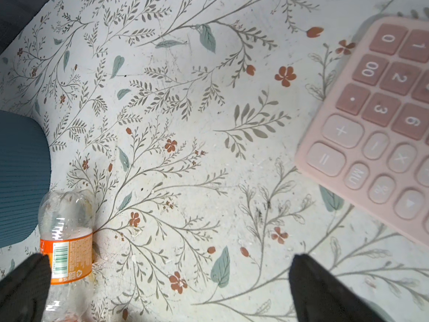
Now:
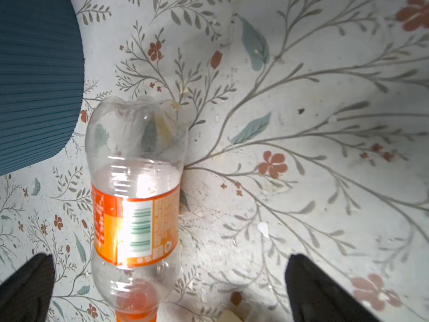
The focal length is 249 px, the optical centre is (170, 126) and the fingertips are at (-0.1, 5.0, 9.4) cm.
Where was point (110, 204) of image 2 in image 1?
[48, 246]
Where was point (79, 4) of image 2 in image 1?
[50, 141]
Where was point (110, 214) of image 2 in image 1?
[48, 252]
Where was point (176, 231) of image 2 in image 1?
[88, 268]
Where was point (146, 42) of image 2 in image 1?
[81, 160]
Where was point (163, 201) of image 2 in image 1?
[76, 243]
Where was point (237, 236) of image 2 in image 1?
[123, 268]
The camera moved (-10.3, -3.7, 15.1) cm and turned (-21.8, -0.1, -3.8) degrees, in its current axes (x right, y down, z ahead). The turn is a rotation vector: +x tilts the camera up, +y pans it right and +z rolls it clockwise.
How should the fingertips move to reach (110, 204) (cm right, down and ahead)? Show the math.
In image 1: (48, 246)
Lens distortion: small, but non-square pixels can throw off triangulation
Estimated depth ≈ 13.9 cm
Right of the camera ≈ -3.4 cm
Down from the camera ≈ 4.1 cm
Offset = (right, down, depth) − fingertips = (-3.4, 4.1, 13.9) − (-0.1, 5.0, 9.4) = (-3.3, -0.9, 4.5) cm
Between the fingers? no
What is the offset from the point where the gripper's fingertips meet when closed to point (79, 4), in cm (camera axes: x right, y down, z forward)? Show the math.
In image 1: (50, 141)
Lens distortion: small
Without the rotation = (50, 141) rotated by (21.8, 0.1, 3.8) degrees = (46, 35)
Parallax in x = 46 − 79 = -33 px
Pixels from centre = 46 − 170 = -124 px
Depth = (focal length × move right − pixels from centre × move ahead) / parallax = (249 × (-10.3) − (-124) × 15.1) / (-33) = (-2564.7 − (-1872.4)) / (-33) = -692.3 / (-33) = 21.0 cm
Right of the camera ≈ -7.7 cm
Down from the camera ≈ -9.6 cm
Offset = (right, down, depth) − fingertips = (-7.7, -9.6, 21.0) − (-0.1, 5.0, 9.4) = (-7.6, -14.6, 11.6) cm
Between the fingers? no
